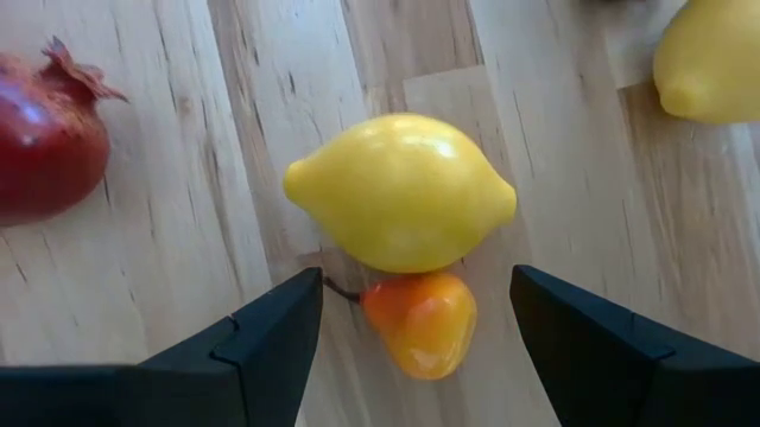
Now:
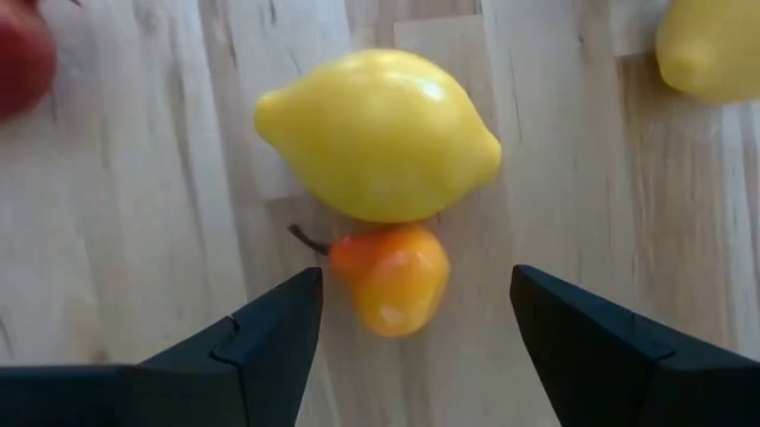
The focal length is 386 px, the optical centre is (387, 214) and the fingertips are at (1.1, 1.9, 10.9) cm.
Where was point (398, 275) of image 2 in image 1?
[429, 319]
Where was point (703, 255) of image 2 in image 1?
[730, 268]
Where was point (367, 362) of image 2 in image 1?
[408, 404]
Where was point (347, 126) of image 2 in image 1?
[370, 189]
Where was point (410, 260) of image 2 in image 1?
[439, 304]
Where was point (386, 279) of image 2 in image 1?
[418, 324]
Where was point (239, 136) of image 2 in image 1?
[270, 199]
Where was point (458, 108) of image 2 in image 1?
[470, 161]
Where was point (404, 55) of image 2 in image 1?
[416, 118]
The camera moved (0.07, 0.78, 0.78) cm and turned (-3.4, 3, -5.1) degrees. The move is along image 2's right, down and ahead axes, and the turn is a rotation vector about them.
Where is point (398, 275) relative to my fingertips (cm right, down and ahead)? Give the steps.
Match in image 1: (429, 319)
Lens distortion: small
With the camera's turn undone = (429, 319) rotated by (3.4, -3, 5.1) degrees = (400, 297)
Shift in y = 297 - 275 = 22 px
Pixels from centre = 297 - 214 = 83 px
Depth = (focal length * move down - pixels from centre * move ahead) / shift = (386 * 0.78 - 83 * 0.78) / 22 = (301.08 - 64.74) / 22 = 236.34 / 22 = 10.7 cm
Right of the camera = (x - centre x) * depth / focal length = (398 - 387) * 10.7 / 386 = 0.3 cm
Down from the camera = (y - centre y) * depth / focal length = (275 - 214) * 10.7 / 386 = 1.7 cm
Offset = (right, down, depth) - fingertips = (0.3, 1.7, 10.7) - (1.1, 1.9, 10.9) = (-0.8, -0.2, -0.2) cm
If I closed now, would that point be between the fingertips? yes
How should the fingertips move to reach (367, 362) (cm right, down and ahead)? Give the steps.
Match in image 1: (408, 404)
Lens distortion: small, but the shift is too small to rely on once the turn is undone
Depth by eye ≈ 12.8 cm
Right of the camera = (x - centre x) * depth / focal length = (367 - 387) * 12.8 / 386 = -0.7 cm
Down from the camera = (y - centre y) * depth / focal length = (362 - 214) * 12.8 / 386 = 4.9 cm
Offset = (right, down, depth) - fingertips = (-0.7, 4.9, 12.8) - (1.1, 1.9, 10.9) = (-1.8, 3.0, 1.9) cm
If I closed now, would that point be between the fingertips? no
